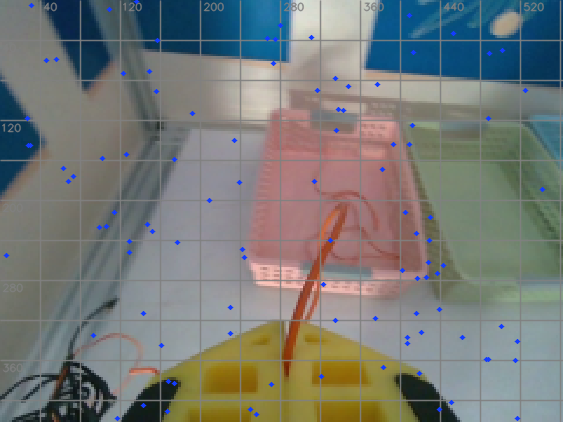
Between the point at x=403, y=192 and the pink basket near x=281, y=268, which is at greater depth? The point at x=403, y=192.
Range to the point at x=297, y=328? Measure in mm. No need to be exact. About 82 mm.
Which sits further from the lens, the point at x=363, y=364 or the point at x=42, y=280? The point at x=42, y=280.
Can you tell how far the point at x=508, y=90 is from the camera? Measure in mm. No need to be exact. About 573 mm.
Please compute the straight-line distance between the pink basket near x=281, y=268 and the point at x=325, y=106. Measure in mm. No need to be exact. About 365 mm.
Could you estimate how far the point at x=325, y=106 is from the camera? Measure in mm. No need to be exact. About 638 mm.
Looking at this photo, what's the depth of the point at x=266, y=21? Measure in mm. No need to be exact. About 530 mm.
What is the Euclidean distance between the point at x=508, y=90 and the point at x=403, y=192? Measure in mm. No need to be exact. About 287 mm.
